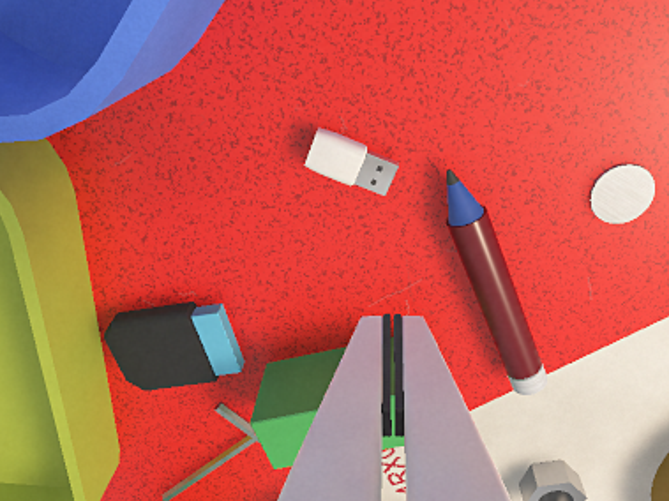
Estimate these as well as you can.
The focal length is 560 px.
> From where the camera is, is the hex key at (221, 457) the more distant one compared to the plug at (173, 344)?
Yep
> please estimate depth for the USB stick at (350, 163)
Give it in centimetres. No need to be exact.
Approximately 19 cm
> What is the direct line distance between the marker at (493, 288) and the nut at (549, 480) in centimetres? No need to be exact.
Approximately 11 cm
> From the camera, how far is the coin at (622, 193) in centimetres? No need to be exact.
Approximately 19 cm
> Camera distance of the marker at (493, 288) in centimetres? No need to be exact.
Approximately 20 cm
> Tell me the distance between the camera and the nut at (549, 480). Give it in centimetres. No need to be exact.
Approximately 25 cm
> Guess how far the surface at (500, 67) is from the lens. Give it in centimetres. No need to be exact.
Approximately 18 cm
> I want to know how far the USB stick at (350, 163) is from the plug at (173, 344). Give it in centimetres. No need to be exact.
Approximately 10 cm
